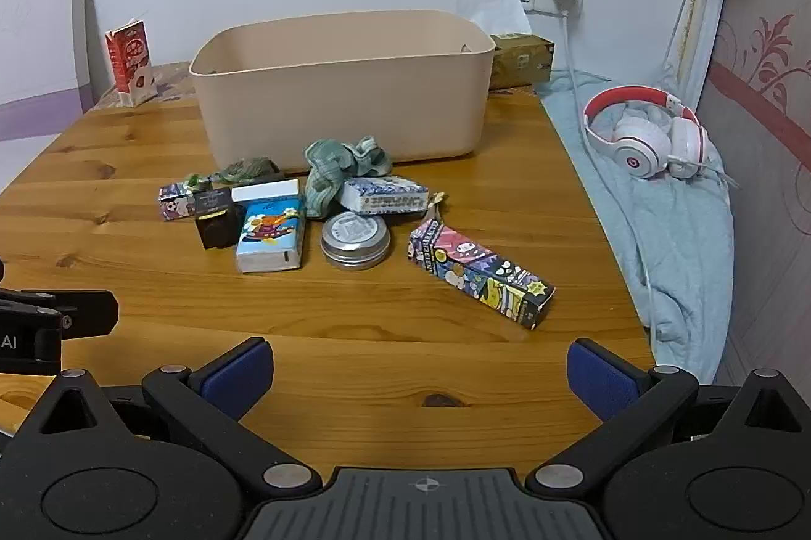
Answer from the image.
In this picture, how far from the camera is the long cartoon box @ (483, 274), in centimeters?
30.6cm
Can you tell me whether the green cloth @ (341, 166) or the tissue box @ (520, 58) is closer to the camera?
the green cloth
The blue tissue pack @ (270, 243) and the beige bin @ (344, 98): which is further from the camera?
the beige bin
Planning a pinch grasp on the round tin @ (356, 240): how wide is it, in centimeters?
5.2cm
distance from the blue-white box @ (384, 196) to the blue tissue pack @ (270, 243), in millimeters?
93mm
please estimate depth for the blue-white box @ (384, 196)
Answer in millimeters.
353mm
